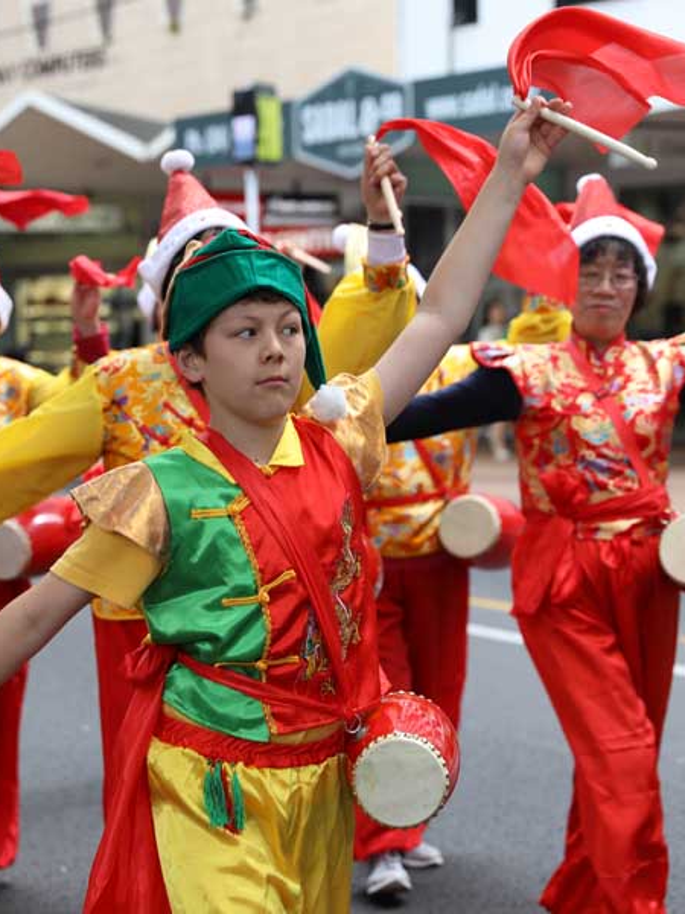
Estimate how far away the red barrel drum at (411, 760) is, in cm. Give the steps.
Edges: (404, 690), (404, 829)
Actual span ≈ 24.3 cm
Apparent span = 829 − 690 = 139 px
Focal length ≈ 1670 px
Depth = focal length × actual span / apparent span = 1670 × 24.3 / 139 = 291.9 cm
